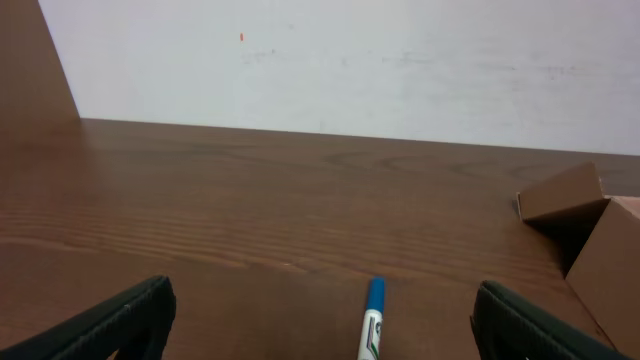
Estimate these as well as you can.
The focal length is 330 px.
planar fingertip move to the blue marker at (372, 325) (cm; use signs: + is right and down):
+4.1, +14.6
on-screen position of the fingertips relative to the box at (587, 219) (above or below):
below
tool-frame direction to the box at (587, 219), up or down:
down
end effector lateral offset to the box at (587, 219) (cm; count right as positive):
+27.2
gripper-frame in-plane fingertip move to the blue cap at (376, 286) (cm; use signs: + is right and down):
+5.1, +14.9
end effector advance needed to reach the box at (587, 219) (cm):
20.8
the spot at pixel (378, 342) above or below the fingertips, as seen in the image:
below
